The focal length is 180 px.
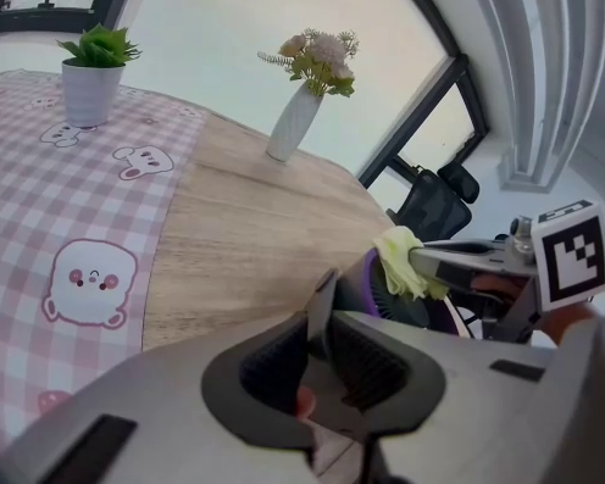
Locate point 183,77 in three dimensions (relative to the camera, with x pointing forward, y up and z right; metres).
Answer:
(0.572, 0.727, -0.565)

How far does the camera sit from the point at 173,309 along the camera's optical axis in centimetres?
13.4

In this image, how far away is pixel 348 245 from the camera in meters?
0.333

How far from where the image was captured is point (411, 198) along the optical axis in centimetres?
108.9

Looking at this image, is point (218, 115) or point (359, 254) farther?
point (218, 115)

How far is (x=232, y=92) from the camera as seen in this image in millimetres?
690

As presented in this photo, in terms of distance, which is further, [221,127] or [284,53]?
[221,127]

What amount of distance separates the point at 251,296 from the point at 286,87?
979mm

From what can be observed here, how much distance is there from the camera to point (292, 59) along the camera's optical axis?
26.8 cm

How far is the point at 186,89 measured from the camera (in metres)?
0.619

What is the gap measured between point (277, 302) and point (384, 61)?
48.75 inches

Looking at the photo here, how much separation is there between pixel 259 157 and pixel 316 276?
0.298 m

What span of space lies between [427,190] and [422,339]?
1314 millimetres

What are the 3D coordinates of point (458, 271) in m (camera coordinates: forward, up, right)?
(0.136, -0.030, 0.141)

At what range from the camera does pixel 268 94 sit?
2.421 feet

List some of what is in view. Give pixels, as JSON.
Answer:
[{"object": "fan", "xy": [322, 306]}]

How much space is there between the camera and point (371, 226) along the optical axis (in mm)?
459

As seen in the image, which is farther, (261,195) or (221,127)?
(221,127)
